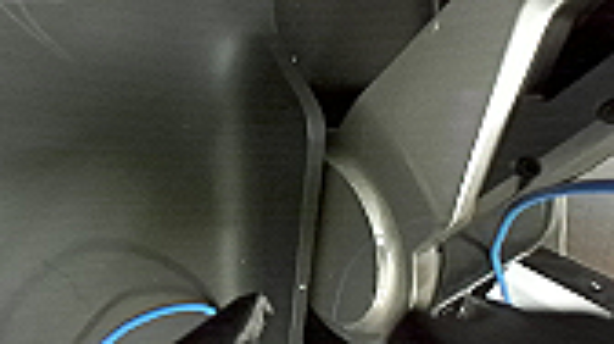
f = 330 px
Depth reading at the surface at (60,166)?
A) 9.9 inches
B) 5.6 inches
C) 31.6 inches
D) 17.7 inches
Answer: B)
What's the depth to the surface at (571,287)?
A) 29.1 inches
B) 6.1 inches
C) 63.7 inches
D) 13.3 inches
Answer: A)
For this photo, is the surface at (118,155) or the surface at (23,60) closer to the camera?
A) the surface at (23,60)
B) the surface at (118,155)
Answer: A)
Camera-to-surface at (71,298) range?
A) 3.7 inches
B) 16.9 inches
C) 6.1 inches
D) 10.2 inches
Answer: C)
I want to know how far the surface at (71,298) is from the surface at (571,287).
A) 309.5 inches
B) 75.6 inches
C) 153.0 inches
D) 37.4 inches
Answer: D)
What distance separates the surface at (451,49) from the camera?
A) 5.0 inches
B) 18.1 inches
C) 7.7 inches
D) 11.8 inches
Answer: A)
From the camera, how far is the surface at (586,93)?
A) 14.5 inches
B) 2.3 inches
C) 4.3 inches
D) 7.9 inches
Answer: C)
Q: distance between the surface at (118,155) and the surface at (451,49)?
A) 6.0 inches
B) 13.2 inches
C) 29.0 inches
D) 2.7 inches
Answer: A)
